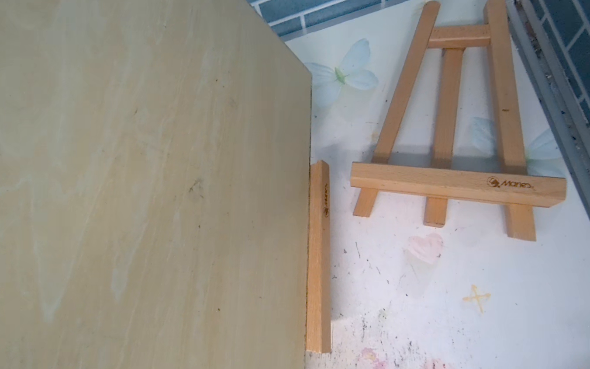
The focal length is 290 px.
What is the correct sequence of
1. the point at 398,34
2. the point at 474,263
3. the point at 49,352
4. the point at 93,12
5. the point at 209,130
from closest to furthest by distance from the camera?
the point at 49,352 < the point at 93,12 < the point at 209,130 < the point at 474,263 < the point at 398,34

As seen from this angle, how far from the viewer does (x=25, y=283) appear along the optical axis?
119 millimetres

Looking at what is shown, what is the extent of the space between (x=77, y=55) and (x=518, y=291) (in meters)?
0.43

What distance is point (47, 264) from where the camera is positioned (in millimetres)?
128

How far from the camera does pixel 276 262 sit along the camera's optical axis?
278 millimetres

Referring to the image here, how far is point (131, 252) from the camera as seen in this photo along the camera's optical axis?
164 mm

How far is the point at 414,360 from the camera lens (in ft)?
1.02

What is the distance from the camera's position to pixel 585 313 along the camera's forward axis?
0.31 meters

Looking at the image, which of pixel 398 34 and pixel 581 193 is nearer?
pixel 581 193

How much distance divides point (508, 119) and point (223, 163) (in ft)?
1.05

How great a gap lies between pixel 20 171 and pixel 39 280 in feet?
0.17

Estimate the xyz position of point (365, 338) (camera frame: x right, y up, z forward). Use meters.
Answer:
(0.078, -0.162, 0.325)

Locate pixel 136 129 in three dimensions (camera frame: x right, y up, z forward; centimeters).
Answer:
(-10.5, 3.4, 18.8)

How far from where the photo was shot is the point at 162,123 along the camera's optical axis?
0.21 m

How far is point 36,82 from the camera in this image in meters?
0.15

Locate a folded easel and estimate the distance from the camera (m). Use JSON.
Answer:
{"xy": [457, 183], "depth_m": 0.327}

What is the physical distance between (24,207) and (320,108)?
0.38 meters

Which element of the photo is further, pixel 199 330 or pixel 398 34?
pixel 398 34
